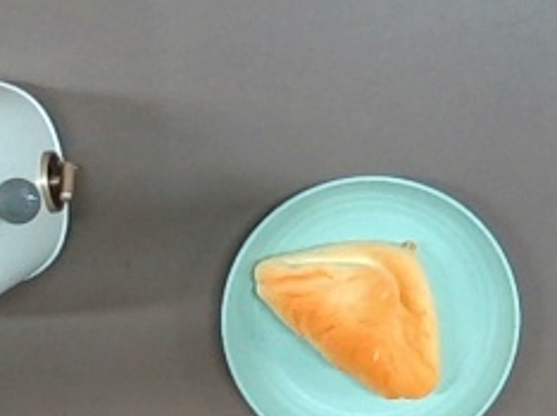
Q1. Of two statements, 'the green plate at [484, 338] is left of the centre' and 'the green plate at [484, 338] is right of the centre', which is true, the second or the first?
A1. the second

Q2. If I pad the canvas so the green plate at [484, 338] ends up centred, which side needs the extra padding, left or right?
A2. right

